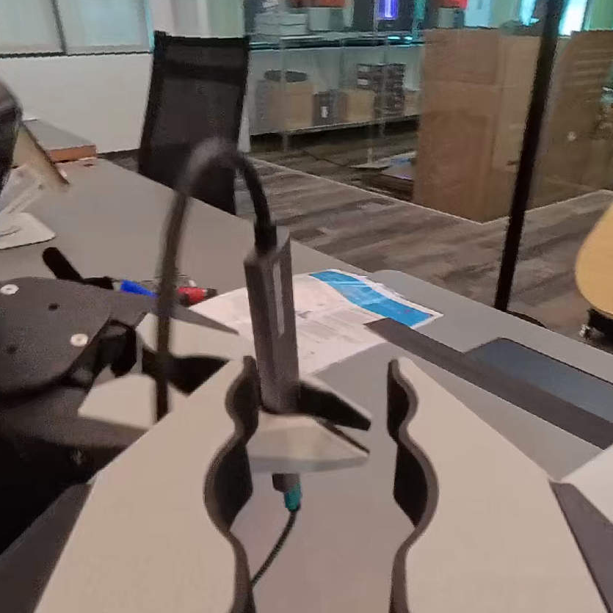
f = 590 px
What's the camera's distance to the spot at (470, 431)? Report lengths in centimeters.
approx. 10.2 centimeters
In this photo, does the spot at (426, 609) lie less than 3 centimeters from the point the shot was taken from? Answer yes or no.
no
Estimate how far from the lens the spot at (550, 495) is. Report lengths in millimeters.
approx. 85 millimeters
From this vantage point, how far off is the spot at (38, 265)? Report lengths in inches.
approx. 41.6 inches
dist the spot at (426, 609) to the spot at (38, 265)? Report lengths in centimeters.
approx. 109.9 centimeters
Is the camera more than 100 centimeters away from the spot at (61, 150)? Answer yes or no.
yes
